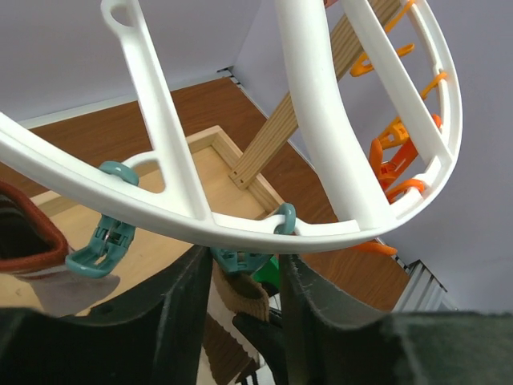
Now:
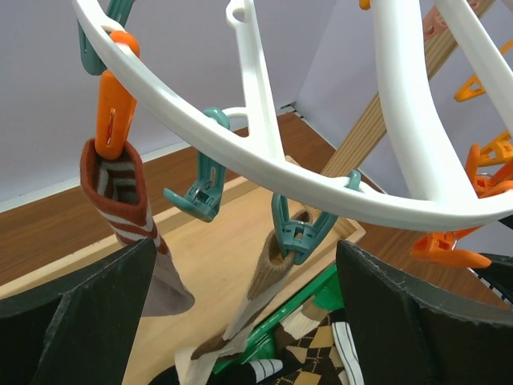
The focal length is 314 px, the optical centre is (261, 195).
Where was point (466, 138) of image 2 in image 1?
[389, 122]
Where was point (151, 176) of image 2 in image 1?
[61, 140]
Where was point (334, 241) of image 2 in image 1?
[258, 215]
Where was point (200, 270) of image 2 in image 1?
hidden
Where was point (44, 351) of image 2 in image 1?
on the gripper
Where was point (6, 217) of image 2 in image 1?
out of view
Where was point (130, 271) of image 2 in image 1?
on the gripper
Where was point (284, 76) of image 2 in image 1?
[220, 38]
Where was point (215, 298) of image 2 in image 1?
[130, 273]
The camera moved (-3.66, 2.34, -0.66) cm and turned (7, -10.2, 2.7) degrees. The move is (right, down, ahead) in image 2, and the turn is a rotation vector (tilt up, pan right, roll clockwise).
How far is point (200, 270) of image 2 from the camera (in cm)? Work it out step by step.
Match in image 1: hidden, so can't triangulate
Depth by eye ≈ 52.6 cm
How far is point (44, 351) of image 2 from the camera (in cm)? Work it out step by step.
Match in image 1: it moves with the camera, so can't triangulate
Depth by eye ≈ 7.2 cm
